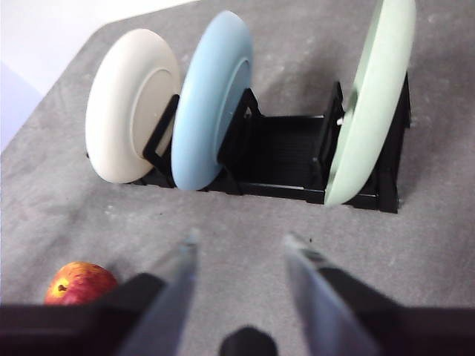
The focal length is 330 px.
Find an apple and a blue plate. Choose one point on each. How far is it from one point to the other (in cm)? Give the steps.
Apple: pixel (79, 282), depth ~ 37.8 cm
Blue plate: pixel (218, 77), depth ~ 29.3 cm
Gap in the image plane ~ 26.2 cm
Depth gap = 37.8 - 29.3 = 8.5 cm
Distance = sqrt(gap in the image plane**2 + depth gap**2) = sqrt(26.2**2 + 8.5**2) = 27.5 cm
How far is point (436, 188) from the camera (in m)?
0.325
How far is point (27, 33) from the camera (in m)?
1.077
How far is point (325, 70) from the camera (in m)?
0.475
